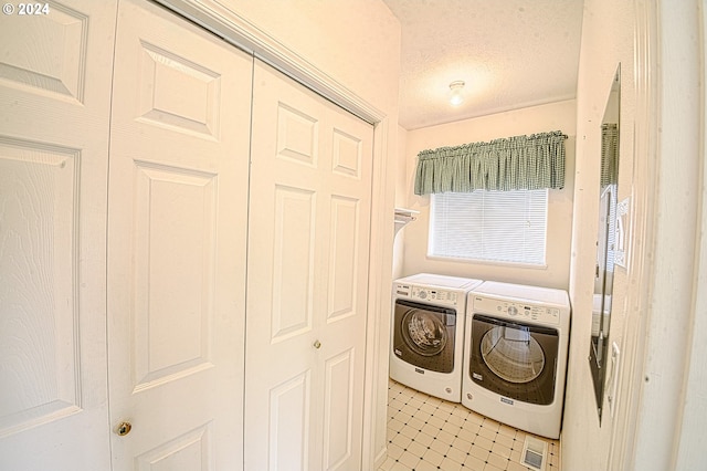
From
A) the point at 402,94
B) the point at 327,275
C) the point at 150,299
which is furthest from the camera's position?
the point at 402,94

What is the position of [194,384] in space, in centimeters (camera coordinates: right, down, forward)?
(-49, 46, 81)

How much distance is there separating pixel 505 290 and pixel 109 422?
2467 millimetres

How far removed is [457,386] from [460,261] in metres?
1.25

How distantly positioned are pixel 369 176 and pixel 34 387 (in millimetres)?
1356

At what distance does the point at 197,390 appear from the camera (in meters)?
0.82

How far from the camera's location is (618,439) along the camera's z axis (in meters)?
0.39

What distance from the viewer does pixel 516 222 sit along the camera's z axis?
2680 millimetres

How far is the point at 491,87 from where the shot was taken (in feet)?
7.54

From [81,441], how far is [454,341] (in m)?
2.20

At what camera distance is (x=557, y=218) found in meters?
2.46

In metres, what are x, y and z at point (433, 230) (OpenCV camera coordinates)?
(0.95, -0.06, 3.12)

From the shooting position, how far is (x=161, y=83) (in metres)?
0.71

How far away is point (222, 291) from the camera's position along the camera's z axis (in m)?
0.87

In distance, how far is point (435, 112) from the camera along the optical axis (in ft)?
9.20

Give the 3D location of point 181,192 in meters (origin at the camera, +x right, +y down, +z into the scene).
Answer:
(-0.50, -0.12, 0.77)

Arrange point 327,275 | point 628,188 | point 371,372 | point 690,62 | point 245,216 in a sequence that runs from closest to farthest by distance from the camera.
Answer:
point 690,62 < point 628,188 < point 245,216 < point 327,275 < point 371,372

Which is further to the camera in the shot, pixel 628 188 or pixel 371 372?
pixel 371 372

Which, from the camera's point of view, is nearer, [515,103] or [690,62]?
[690,62]

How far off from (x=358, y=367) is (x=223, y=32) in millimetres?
1579

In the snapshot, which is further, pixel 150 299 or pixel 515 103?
pixel 515 103

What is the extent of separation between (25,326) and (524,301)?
239 centimetres

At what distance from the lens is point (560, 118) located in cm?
244
